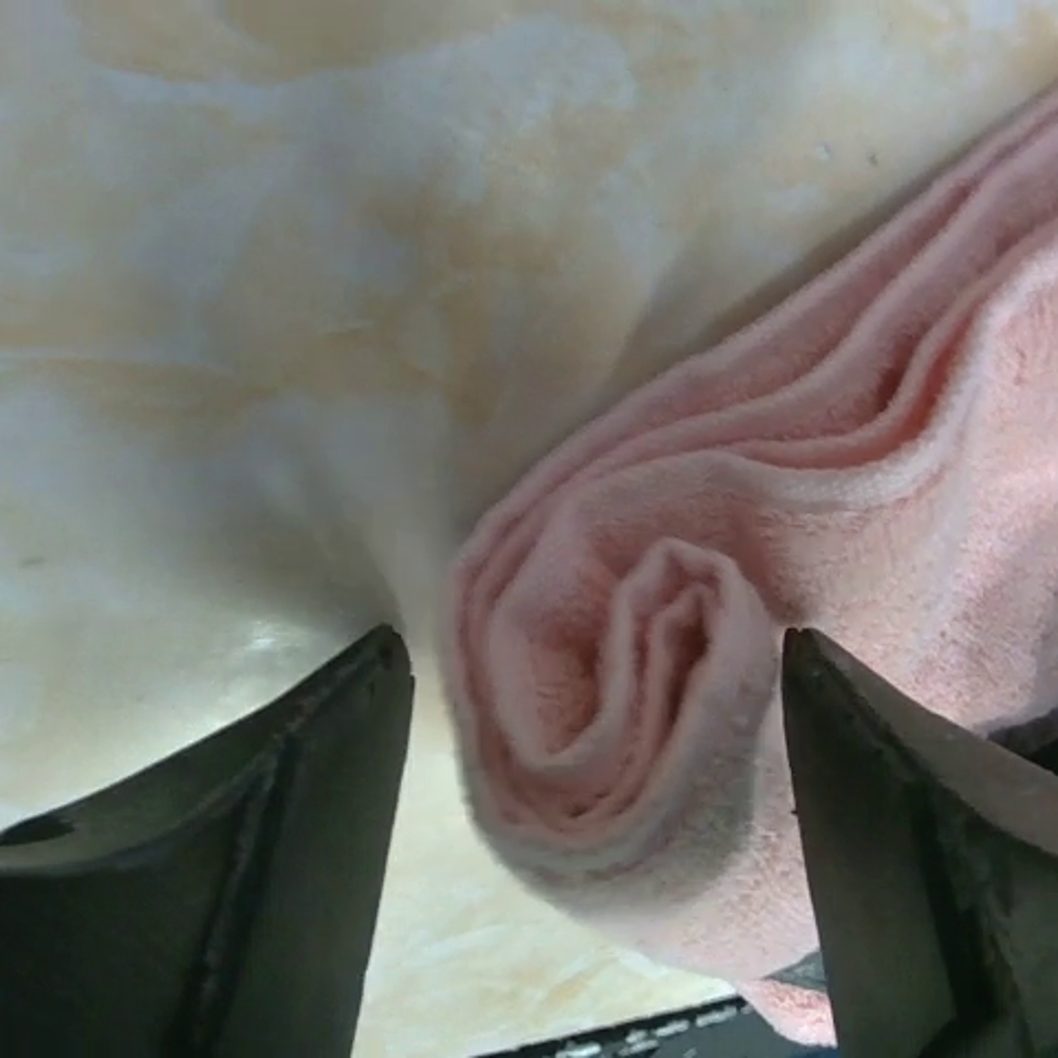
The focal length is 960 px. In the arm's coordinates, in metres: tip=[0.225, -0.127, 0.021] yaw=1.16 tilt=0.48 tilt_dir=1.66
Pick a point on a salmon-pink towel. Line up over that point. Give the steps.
Salmon-pink towel: at (995, 468)
Where the gripper would land: (593, 652)
Offset right in the image ~ 0.067 m
Offset up in the image ~ 0.021 m
Image right, in the arm's axes = (cos(yaw), sin(yaw)) = (cos(1.16), sin(1.16)) = (0.399, 0.917)
Image up, in the arm's axes = (-sin(yaw), cos(yaw)) = (-0.917, 0.399)
Move = offset right * image right + offset up * image up = 0.067 * (0.399, 0.917) + 0.021 * (-0.917, 0.399) = (0.007, 0.070) m
New position = tip + move = (0.225, -0.127) + (0.007, 0.070) = (0.232, -0.057) m
Distance to move = sqrt(0.007**2 + 0.070**2) = 0.070 m
Lined up before moving (within 0.02 m)? 0.070 >= 0.02, so no
